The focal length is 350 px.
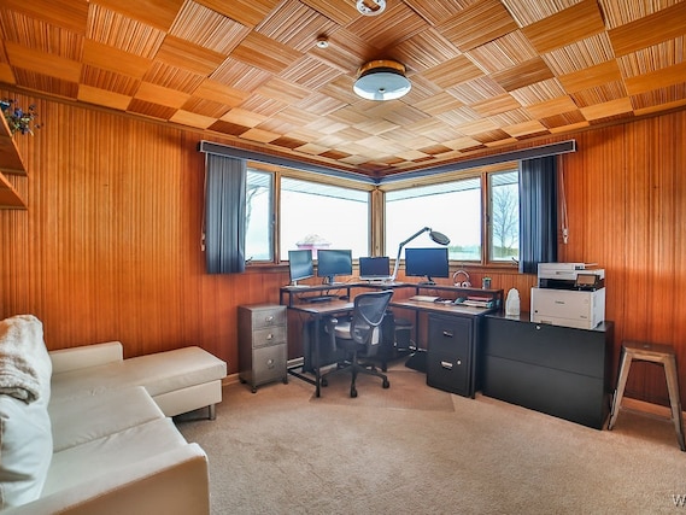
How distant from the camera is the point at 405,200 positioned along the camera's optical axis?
198 inches

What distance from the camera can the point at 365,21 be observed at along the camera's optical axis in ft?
6.00

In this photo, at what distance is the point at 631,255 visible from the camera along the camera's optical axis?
298 centimetres

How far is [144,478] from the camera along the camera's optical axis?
1.28m

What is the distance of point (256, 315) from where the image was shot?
3.54 meters

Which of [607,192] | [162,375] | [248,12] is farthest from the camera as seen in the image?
[607,192]

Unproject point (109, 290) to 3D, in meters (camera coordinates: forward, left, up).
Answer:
(3.04, 1.97, -0.27)

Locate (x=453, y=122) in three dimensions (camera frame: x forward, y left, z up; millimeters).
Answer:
(3192, -1028, 1247)

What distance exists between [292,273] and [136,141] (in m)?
1.86

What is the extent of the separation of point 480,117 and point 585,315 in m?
1.88

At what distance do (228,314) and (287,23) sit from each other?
9.02 feet

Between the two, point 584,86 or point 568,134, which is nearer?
point 584,86

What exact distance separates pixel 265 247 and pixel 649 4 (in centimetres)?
357

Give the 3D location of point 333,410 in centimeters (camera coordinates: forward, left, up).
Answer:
(302, 8, -132)

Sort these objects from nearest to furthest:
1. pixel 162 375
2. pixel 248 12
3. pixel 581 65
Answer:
pixel 248 12 → pixel 581 65 → pixel 162 375

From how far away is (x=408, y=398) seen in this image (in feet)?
10.7

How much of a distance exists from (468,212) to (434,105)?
5.75ft

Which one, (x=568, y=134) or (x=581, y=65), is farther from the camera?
(x=568, y=134)

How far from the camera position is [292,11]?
1.79 m

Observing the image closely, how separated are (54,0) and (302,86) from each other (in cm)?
136

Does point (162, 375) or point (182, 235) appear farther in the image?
point (182, 235)

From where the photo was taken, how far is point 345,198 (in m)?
4.97

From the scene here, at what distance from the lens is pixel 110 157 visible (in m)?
3.03
